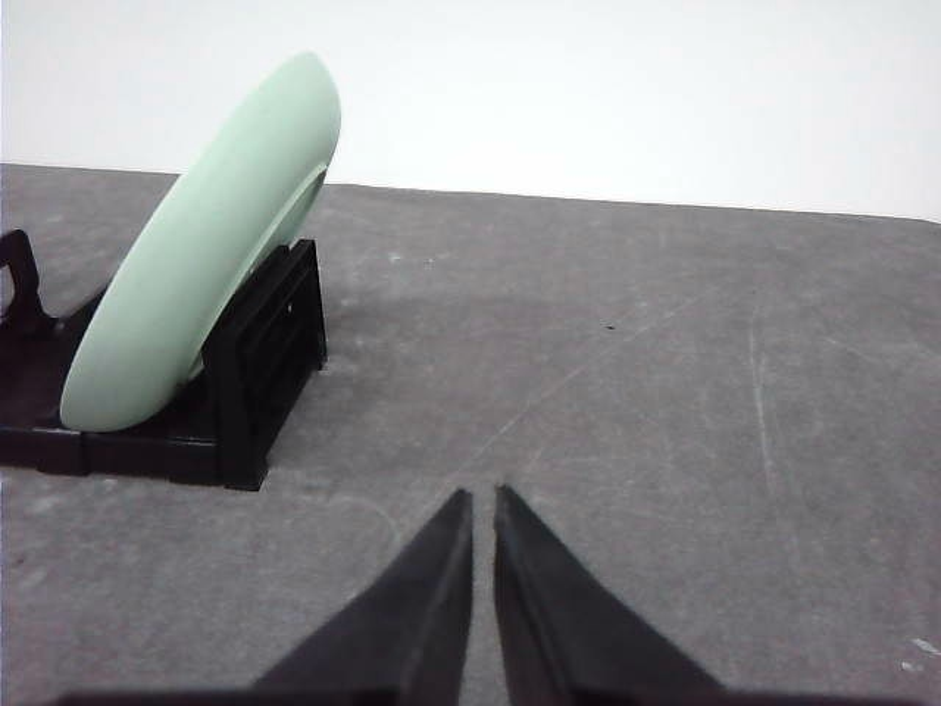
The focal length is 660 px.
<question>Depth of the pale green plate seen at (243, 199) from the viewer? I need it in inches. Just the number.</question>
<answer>9.1</answer>
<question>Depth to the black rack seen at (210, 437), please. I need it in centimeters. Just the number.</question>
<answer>29.7</answer>
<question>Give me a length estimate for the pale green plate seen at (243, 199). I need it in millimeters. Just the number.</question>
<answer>175</answer>
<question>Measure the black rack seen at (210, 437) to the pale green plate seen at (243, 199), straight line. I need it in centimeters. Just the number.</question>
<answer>11.8</answer>
